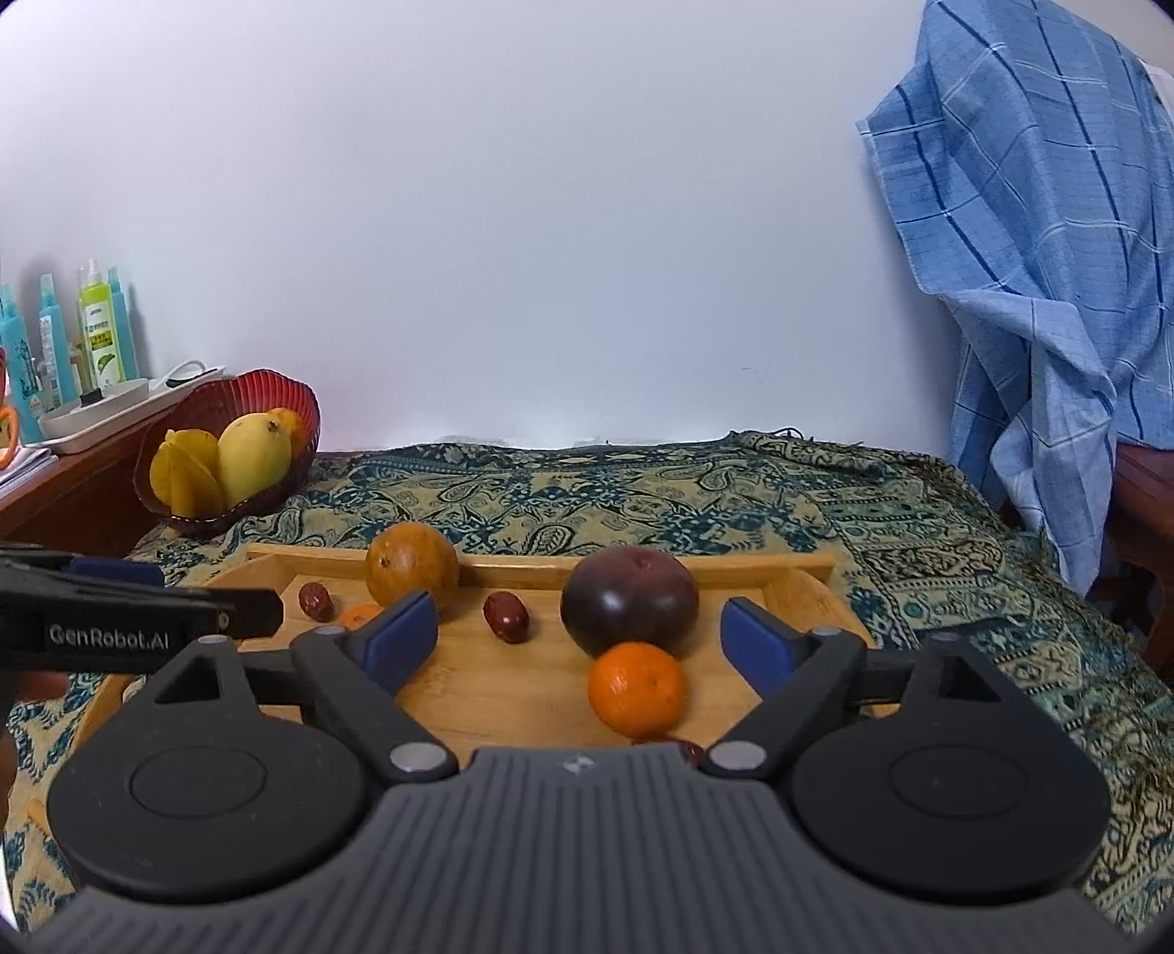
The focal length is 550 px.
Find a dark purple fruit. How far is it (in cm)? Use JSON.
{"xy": [625, 594], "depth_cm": 23.9}
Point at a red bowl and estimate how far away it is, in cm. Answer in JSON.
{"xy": [213, 405], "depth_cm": 54.0}
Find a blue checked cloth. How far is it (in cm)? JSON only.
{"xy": [988, 133], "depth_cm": 39.5}
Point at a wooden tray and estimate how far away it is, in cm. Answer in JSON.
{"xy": [483, 690], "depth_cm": 24.1}
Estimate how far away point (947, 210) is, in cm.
48.1
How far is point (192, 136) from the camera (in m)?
0.53
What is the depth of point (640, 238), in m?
0.58
